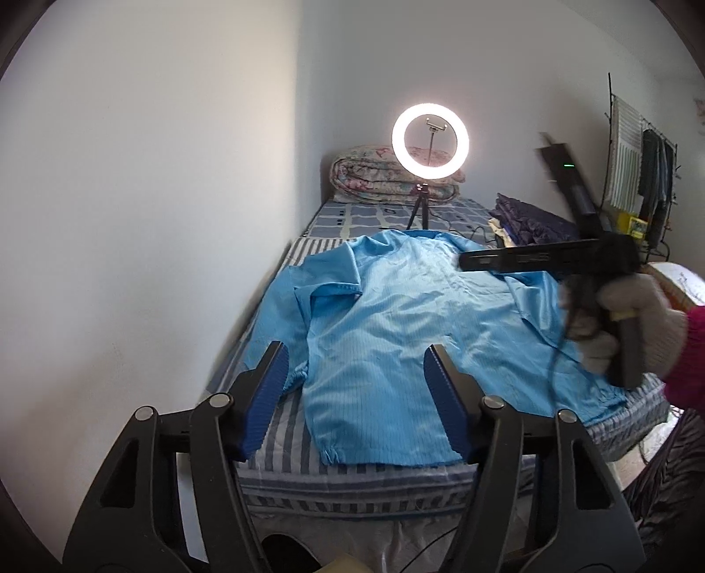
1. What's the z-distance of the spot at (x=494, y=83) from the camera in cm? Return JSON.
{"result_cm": 134.5}
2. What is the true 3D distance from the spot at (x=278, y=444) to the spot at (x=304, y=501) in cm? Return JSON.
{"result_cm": 8.1}
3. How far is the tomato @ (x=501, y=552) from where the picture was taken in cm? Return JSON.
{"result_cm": null}
